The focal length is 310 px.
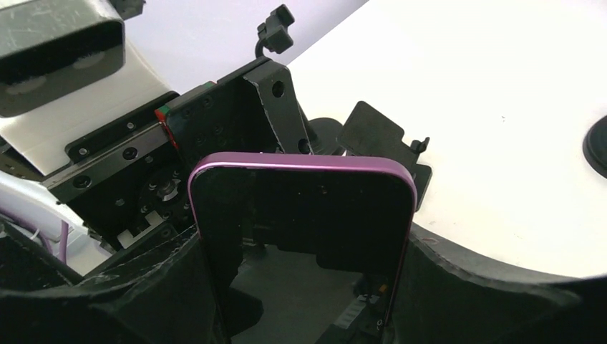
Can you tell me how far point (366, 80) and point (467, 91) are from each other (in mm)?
184

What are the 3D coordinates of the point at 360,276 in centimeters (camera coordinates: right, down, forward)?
(2.0, 3.5, 10.7)

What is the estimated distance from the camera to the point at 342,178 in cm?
9.2

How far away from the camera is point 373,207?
9.5 cm

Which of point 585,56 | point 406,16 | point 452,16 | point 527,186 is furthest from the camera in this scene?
point 406,16

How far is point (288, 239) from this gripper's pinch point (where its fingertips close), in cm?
4.8

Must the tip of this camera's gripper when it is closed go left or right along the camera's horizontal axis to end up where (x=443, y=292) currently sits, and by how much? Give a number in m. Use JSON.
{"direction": "right", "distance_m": 0.040}

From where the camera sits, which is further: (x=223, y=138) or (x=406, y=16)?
(x=406, y=16)

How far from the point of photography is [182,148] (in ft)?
0.467

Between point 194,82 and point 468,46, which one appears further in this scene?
point 194,82

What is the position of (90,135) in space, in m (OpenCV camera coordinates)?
(-0.089, -0.016, 0.127)

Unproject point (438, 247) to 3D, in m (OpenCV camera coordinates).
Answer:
(0.042, 0.023, 0.097)

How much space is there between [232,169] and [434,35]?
0.634 m

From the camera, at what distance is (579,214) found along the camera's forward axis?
30.8 centimetres

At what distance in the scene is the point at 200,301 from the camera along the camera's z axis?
0.101 meters

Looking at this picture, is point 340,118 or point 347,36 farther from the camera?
point 347,36

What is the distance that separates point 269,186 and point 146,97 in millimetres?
85

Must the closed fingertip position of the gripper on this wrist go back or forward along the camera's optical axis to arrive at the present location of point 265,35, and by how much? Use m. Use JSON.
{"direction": "forward", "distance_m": 0.219}

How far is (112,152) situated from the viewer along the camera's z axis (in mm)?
134

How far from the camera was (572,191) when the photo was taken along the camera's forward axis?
1.062 ft

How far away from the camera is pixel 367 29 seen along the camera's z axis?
2.334ft

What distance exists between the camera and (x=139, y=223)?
0.511ft

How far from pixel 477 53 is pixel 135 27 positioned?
622 millimetres

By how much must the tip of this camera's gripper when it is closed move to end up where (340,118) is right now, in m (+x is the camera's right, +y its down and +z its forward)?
(0.066, -0.117, 0.399)

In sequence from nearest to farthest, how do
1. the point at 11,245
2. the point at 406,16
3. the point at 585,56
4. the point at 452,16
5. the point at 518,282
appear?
the point at 518,282 → the point at 11,245 → the point at 585,56 → the point at 452,16 → the point at 406,16

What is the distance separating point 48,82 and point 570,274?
1.293 ft

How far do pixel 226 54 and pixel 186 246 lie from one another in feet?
2.260
